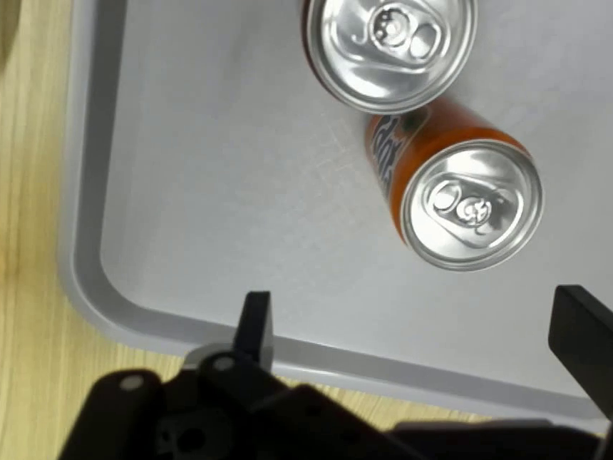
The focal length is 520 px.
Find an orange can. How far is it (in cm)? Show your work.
Location: (456, 172)
Edges: (389, 208), (528, 153)
Size in pixels = sqrt((528 - 389)^2 + (208 - 153)^2) = 149 px
Physical size: about 5.3 cm
Depth = focal length * physical size / size in pixels = 520 * 5.3 / 149 = 18.5 cm
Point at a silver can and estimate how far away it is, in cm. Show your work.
Location: (386, 48)
Edges: (307, 57), (467, 57)
Size in pixels = 467 - 307 = 160 px
Physical size: about 5.2 cm
Depth = focal length * physical size / size in pixels = 520 * 5.2 / 160 = 16.9 cm
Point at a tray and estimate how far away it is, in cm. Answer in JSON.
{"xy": [225, 205], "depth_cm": 30.1}
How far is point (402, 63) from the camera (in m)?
0.17
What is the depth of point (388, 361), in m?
0.36
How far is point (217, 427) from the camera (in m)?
0.11
